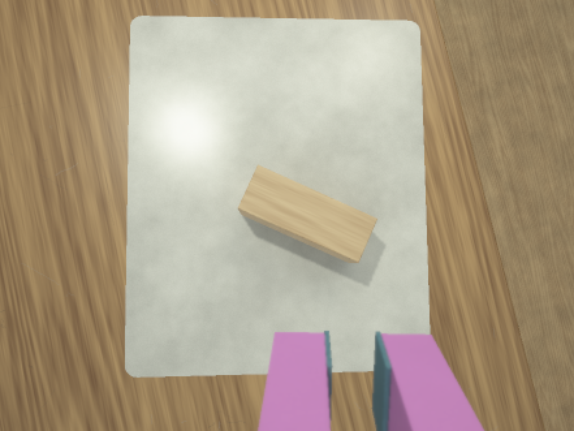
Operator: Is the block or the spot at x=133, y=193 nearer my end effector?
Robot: The block.
